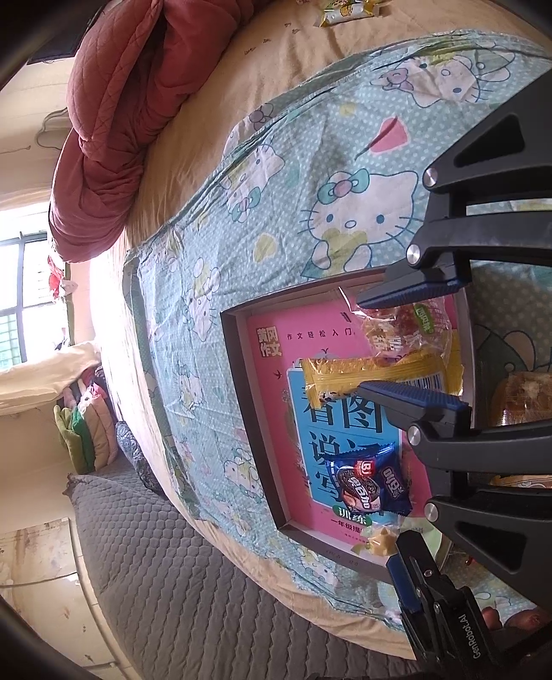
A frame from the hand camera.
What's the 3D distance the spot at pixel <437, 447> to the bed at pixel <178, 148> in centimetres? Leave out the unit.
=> 53.5
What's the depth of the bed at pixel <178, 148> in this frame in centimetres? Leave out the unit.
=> 33.8
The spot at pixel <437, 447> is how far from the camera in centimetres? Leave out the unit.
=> 6.4
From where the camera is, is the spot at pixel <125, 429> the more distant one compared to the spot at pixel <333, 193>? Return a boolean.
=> True
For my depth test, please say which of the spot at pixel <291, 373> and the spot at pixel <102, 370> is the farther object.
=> spot at pixel <102, 370>
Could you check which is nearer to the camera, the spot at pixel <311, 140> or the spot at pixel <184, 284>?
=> spot at pixel <311, 140>
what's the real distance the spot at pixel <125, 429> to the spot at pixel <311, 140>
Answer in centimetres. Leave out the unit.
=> 142.7
